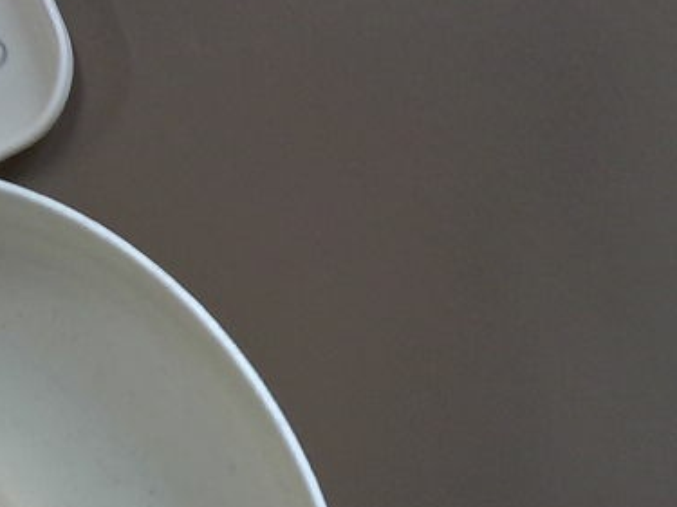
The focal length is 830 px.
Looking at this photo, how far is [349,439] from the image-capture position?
298 mm

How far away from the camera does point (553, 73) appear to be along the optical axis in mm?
283

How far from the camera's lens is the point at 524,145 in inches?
11.23

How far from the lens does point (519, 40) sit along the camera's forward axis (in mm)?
284

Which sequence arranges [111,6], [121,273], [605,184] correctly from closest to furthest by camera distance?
[121,273] < [605,184] < [111,6]

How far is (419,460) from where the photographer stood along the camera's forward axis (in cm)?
29.4

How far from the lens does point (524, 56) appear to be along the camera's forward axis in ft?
0.933

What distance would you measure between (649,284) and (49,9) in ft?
0.764

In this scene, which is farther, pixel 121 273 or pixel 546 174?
pixel 546 174

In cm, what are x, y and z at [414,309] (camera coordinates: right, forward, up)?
(2.6, 29.3, -1.9)

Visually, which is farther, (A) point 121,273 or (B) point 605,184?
(B) point 605,184

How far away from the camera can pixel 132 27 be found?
30.8cm

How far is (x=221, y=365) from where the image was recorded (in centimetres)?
17.5

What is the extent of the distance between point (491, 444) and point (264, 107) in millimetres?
142

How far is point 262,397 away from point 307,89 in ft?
0.503

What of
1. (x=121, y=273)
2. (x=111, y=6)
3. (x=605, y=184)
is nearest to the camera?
(x=121, y=273)

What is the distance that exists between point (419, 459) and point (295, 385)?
0.050 metres

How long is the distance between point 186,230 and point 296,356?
0.062 metres

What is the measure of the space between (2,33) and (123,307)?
188mm

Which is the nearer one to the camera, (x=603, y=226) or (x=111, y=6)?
(x=603, y=226)

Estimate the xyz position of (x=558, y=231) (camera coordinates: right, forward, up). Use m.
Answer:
(0.073, 0.284, 0.007)

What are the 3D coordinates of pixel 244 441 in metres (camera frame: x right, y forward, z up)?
(-0.020, 0.175, -0.039)

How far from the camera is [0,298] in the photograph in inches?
7.04
